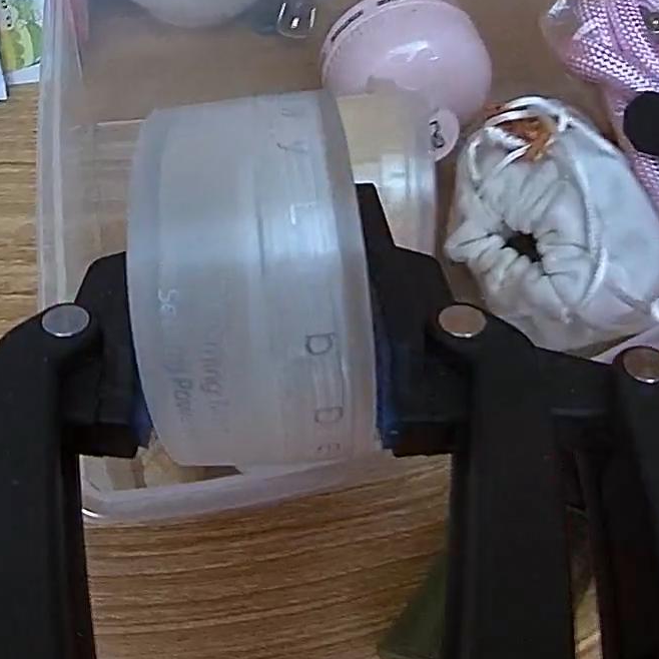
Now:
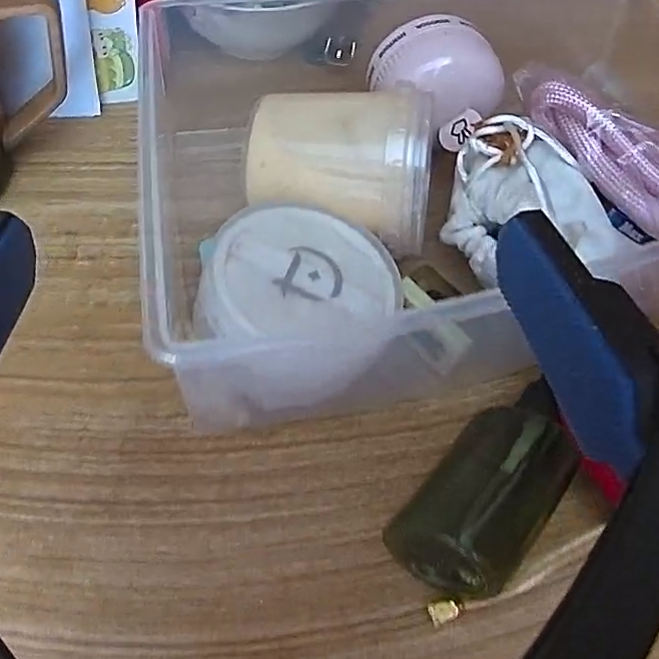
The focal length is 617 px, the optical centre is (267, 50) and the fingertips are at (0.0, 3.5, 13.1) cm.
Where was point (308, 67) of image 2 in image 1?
[258, 38]
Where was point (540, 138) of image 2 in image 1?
[572, 126]
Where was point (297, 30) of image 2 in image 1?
out of view
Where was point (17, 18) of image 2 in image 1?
out of view
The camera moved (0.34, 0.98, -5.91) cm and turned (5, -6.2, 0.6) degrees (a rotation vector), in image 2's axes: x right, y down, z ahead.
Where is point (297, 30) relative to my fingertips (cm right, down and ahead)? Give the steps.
Same point in image 1: out of view, so can't triangulate
Depth by eye ≈ 27.2 cm
Right of the camera = (x − centre x) × depth ÷ focal length = (297 − 267) × 27.2 ÷ 617 = 1.3 cm
Down from the camera = (y − centre y) × depth ÷ focal length = (30 − 50) × 27.2 ÷ 617 = -0.9 cm
Offset = (right, down, depth) − fingertips = (1.3, -0.9, 27.2) − (0.0, 3.5, 13.1) = (1.3, -4.4, 14.1) cm
Between the fingers? no
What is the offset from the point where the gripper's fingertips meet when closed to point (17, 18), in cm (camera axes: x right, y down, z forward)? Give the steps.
Same point in image 1: out of view, so can't triangulate
Depth by eye ≈ 24.8 cm
Right of the camera ≈ -10.7 cm
Down from the camera ≈ -1.3 cm
Offset = (right, down, depth) − fingertips = (-10.7, -1.3, 24.8) − (0.0, 3.5, 13.1) = (-10.7, -4.8, 11.7) cm
Between the fingers? no
